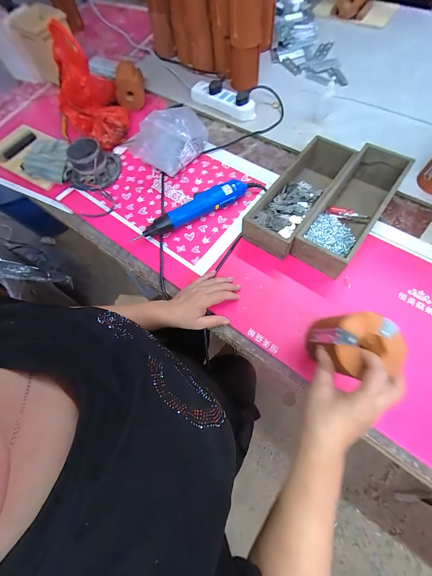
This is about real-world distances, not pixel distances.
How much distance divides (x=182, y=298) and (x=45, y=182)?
0.499 meters

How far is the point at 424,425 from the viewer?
0.375m

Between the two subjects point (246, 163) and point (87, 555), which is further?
point (246, 163)

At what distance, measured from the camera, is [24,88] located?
2.625 feet

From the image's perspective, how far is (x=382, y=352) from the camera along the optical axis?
0.903 feet

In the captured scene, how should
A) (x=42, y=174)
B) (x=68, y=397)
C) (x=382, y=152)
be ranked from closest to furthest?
(x=68, y=397), (x=382, y=152), (x=42, y=174)

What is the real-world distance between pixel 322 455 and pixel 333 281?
12.20 inches

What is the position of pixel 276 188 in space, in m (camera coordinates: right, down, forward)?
(0.124, -0.204, 0.501)

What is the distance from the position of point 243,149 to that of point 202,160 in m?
0.117

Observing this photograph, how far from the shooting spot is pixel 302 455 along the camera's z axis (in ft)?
0.839

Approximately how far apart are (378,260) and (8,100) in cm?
120.2

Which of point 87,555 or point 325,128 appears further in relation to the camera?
point 325,128

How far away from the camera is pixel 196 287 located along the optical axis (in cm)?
44.2

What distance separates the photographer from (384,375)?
0.818 feet

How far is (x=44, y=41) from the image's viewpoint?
0.688 m

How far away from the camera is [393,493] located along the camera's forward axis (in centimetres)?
86.9

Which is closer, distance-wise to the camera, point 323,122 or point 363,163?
point 363,163

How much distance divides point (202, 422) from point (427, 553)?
3.789ft

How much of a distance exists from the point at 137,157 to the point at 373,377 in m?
0.675

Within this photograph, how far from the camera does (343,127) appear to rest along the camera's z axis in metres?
0.679

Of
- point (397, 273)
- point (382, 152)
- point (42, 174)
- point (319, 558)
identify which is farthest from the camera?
point (42, 174)

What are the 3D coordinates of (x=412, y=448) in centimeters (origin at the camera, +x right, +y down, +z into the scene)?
(28.9, 23.6, 36.0)

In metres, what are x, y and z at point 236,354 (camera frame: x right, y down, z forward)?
(0.053, 0.175, 0.648)
